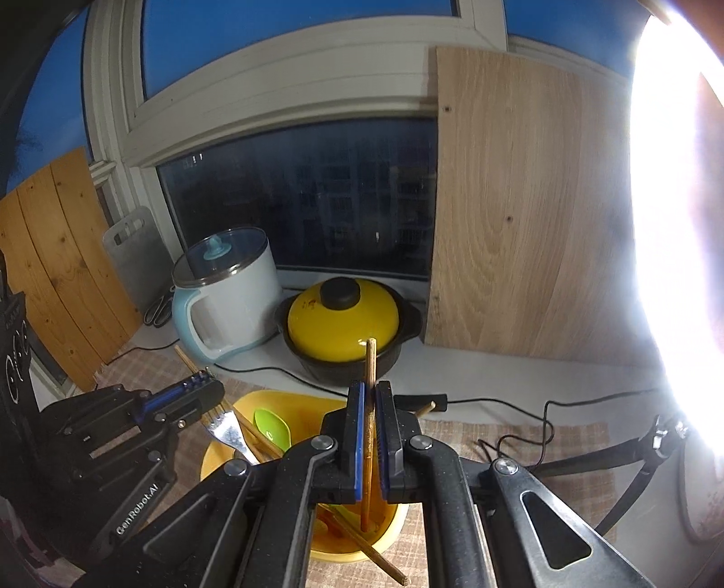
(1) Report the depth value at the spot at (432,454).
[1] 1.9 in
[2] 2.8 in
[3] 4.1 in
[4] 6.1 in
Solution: 2
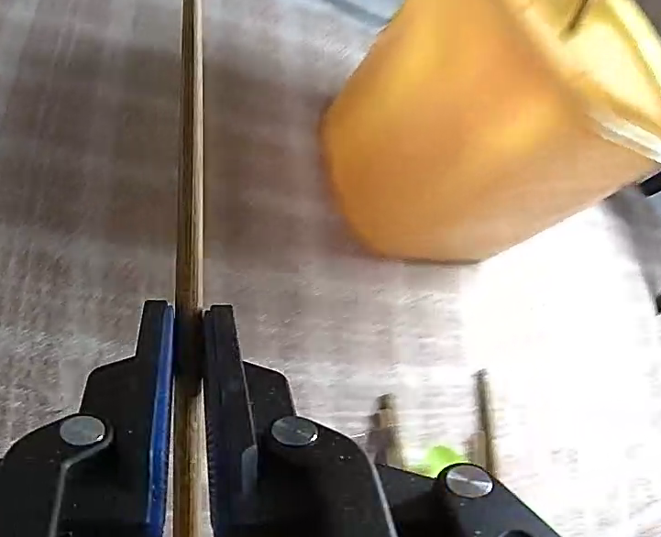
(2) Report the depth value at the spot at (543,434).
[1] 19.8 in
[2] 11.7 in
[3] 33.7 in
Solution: 2
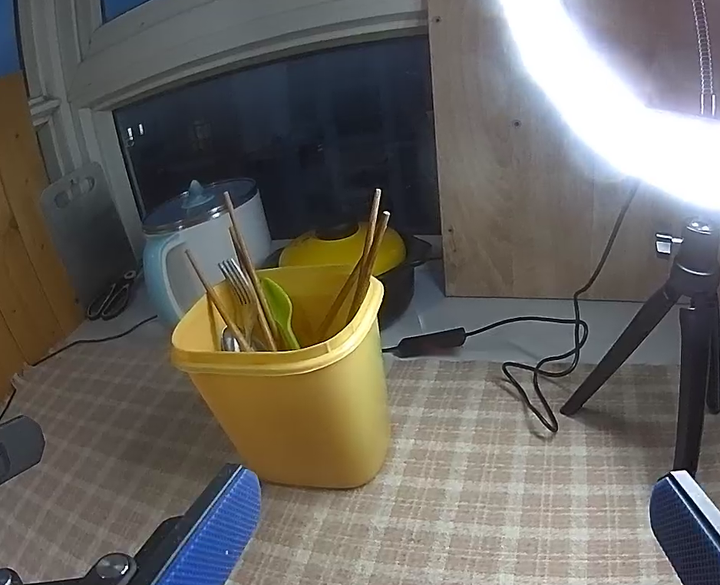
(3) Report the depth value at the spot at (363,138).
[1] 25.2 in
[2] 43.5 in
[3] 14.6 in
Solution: 1
